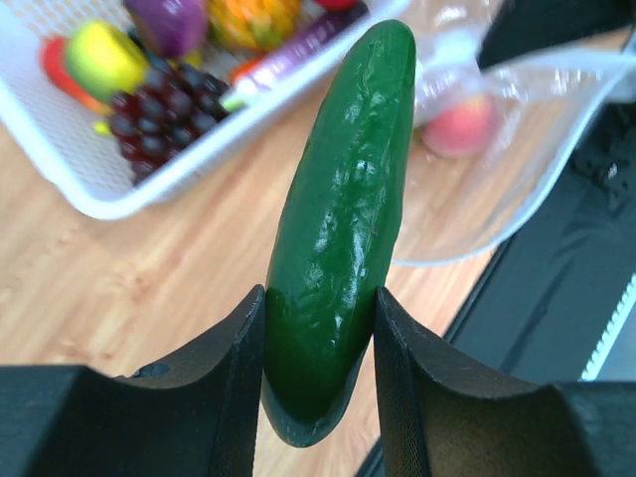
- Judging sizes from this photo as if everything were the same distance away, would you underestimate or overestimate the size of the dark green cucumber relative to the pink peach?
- Overestimate
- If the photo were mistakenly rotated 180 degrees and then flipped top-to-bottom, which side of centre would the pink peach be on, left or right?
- Left
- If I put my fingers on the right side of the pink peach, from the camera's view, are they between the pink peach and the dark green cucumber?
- No
